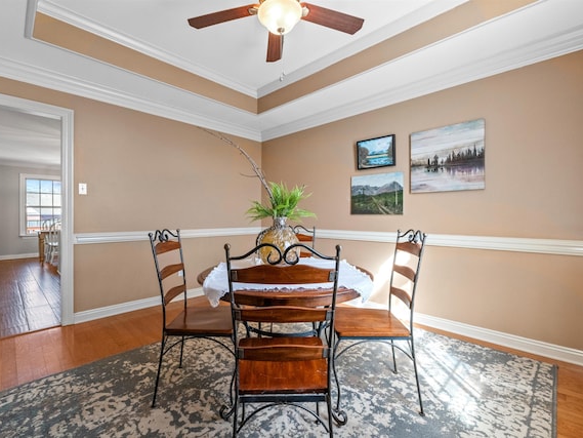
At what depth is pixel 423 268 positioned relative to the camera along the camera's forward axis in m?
2.87

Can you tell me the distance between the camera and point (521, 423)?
1512mm

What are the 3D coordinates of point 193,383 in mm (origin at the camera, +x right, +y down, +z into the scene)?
(-654, 1081, 1797)

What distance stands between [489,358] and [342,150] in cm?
250

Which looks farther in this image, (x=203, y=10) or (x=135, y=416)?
(x=203, y=10)

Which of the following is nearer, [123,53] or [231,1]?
[231,1]

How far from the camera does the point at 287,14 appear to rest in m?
1.63

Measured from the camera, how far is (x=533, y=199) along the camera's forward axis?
7.51 feet

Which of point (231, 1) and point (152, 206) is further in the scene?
point (152, 206)

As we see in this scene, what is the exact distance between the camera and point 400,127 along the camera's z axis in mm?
2997

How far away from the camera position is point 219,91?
3.27 metres

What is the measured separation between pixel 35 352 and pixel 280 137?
3.65 meters

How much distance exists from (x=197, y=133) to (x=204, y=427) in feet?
10.8

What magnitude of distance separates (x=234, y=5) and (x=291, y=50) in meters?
0.78

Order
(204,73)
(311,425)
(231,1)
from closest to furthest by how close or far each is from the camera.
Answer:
(311,425)
(231,1)
(204,73)

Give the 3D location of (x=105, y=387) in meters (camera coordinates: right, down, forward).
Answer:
(-1.20, 1.08, 1.73)

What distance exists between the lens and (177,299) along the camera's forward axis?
3.62 metres

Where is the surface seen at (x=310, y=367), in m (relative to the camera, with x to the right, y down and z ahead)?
(0.09, 0.70, 1.31)

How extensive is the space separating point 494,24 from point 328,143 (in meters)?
1.94

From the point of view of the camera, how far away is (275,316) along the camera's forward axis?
3.77 ft

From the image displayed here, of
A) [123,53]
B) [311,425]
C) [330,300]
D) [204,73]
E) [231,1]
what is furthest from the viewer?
[204,73]

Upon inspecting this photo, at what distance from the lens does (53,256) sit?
19.5 ft

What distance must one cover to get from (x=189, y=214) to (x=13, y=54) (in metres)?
2.17
